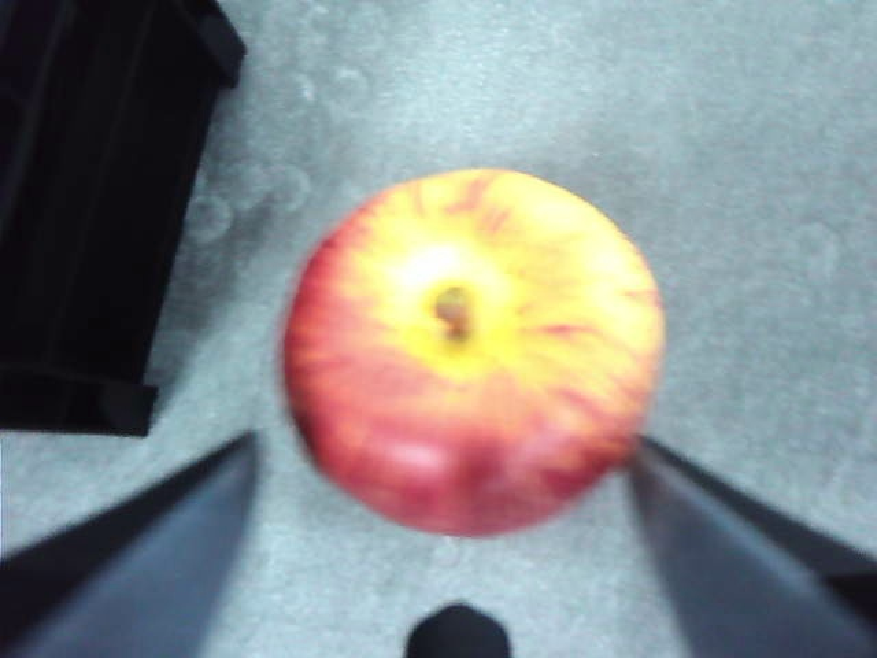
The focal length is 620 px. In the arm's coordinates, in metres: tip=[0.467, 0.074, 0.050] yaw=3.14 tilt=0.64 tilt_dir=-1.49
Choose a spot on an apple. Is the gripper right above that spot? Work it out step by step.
Apple: at (473, 348)
Where the gripper would land: (448, 446)
Error right in the image ≈ 0.006 m
Error up in the image ≈ 0.014 m
Image right, in the arm's axes = (cos(yaw), sin(yaw)) = (cos(3.14), sin(3.14)) = (-1.000, 0.002)
Image up, in the arm's axes = (-sin(yaw), cos(yaw)) = (-0.002, -1.000)
Move = error right × image right + error up × image up = 0.006 × (-1.000, 0.002) + 0.014 × (-0.002, -1.000) = (-0.006, -0.014) m
Target = tip + move = (0.467, 0.074) + (-0.006, -0.014) = (0.461, 0.060) m
Distance to move = √((-0.006)² + (-0.014)²) = 0.015 m
Lined up (within 0.02 m)? 0.015 < 0.02, so yes
